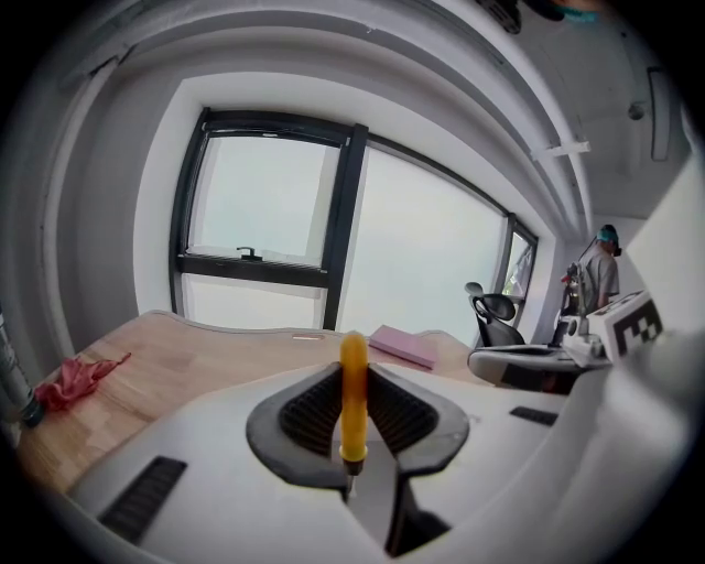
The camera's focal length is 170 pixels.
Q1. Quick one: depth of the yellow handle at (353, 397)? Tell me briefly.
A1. The depth of the yellow handle at (353, 397) is 9.8 centimeters.

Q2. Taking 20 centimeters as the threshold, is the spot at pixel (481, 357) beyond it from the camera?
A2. No

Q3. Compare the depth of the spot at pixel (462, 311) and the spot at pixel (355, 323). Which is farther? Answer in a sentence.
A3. As for the spot at pixel (462, 311) and the spot at pixel (355, 323), the farther away is the spot at pixel (462, 311).

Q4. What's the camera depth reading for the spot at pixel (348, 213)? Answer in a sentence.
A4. From where the picture was taken, the spot at pixel (348, 213) is about 82.9 centimeters away.

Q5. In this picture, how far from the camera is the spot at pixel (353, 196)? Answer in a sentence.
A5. Relative to the camera, the spot at pixel (353, 196) sits at a depth of 81.6 centimeters.

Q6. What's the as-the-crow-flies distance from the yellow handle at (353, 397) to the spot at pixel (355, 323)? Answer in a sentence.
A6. The real-world distance between the yellow handle at (353, 397) and the spot at pixel (355, 323) is approximately 101.2 centimeters.

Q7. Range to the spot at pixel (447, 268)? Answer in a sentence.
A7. The camera sees the spot at pixel (447, 268) at a depth of 120.6 centimeters.

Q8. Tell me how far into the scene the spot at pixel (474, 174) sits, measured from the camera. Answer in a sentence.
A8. Measured from the camera, the spot at pixel (474, 174) is 91.6 centimeters away.

